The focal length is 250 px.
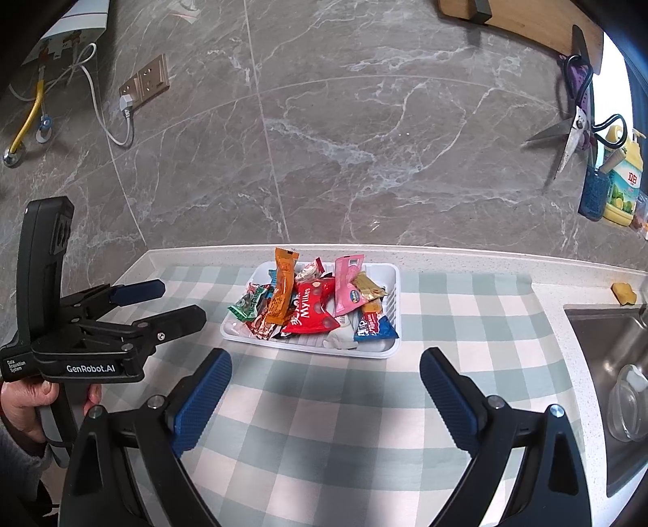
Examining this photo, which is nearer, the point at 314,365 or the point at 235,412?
the point at 235,412

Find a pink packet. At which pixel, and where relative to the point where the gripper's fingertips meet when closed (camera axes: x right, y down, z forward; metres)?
[346,288], offset (0.029, -0.024, 0.212)

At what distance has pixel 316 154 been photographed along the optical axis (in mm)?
363

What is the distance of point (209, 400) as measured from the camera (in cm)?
8.4

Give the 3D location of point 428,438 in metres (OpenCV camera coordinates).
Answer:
(0.120, 0.184, 0.222)

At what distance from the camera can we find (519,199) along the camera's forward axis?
1.045 feet

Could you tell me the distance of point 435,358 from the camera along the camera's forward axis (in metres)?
0.097

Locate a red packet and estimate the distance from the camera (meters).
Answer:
(309,312), 0.322 meters

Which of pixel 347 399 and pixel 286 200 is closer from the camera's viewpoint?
pixel 347 399

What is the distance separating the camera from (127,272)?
516mm

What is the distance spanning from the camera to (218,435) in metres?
0.251

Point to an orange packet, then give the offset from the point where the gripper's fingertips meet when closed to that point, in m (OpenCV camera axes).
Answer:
(282, 292), offset (-0.067, -0.016, 0.249)

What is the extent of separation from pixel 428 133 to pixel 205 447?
0.538 meters

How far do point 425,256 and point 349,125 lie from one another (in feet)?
0.853

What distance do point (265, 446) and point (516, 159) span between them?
0.557m

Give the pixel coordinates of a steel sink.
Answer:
(608, 345)

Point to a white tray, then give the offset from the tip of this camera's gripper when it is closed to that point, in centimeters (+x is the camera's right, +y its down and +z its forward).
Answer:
(391, 307), offset (10.3, 0.9, 24.9)

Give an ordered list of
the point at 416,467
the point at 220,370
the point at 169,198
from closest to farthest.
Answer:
1. the point at 220,370
2. the point at 416,467
3. the point at 169,198

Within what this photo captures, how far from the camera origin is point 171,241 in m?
0.553

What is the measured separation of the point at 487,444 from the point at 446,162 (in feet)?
1.274

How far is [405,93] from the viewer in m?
0.271

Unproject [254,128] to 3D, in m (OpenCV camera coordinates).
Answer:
(-0.119, -0.254, 0.348)
